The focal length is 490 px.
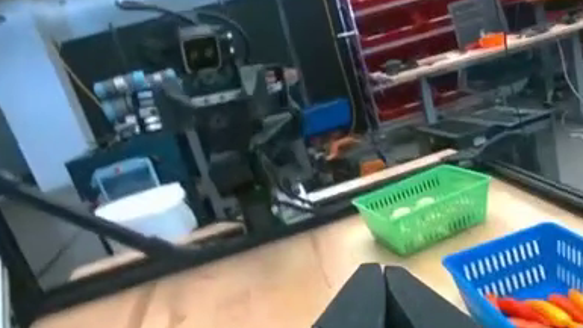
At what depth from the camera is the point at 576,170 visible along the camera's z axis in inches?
103.20

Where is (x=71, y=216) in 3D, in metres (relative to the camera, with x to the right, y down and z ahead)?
(-0.308, 0.076, 0.725)

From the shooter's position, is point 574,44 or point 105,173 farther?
point 574,44

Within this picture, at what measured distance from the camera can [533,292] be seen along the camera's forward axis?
42.2 centimetres

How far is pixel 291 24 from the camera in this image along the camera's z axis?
12.557 feet

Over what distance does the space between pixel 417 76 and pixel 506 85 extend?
0.816 m

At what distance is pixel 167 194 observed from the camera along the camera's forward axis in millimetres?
2489

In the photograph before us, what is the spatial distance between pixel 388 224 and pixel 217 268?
0.289m

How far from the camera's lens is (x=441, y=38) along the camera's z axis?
381.2cm

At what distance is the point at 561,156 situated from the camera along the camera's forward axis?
2.863 m

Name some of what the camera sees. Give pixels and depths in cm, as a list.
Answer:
- blue basket (558, 297): 39.0 cm
- green basket (421, 209): 56.2 cm

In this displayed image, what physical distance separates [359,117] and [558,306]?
3.561 m

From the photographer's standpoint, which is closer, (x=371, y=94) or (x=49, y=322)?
(x=49, y=322)

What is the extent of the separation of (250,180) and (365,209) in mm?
194

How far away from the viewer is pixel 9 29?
4.134 m

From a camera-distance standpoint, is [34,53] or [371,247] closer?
[371,247]

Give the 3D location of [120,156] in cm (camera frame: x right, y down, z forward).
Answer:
(-91.8, -3.5, 278.7)

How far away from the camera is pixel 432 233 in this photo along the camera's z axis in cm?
57.7
